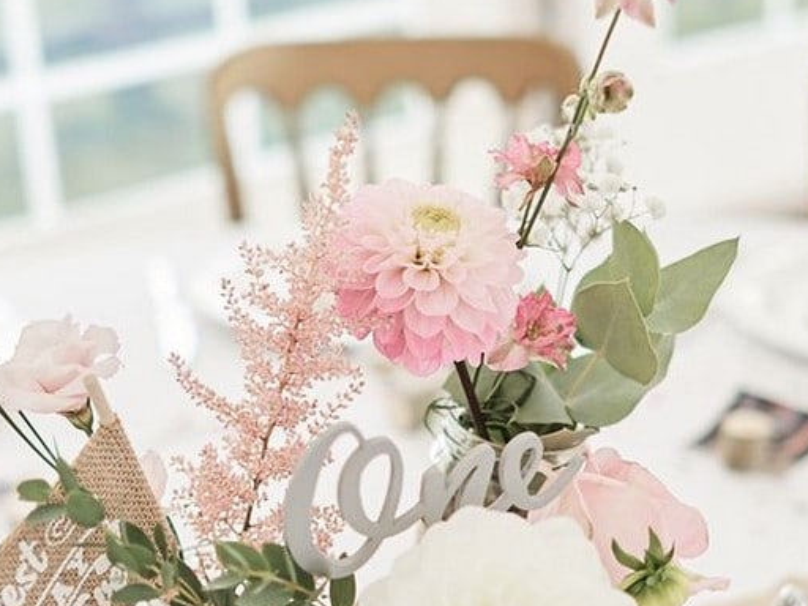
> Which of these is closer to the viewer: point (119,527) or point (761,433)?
point (119,527)
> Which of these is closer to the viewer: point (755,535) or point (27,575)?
point (27,575)
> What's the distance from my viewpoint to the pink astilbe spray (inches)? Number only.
38.3
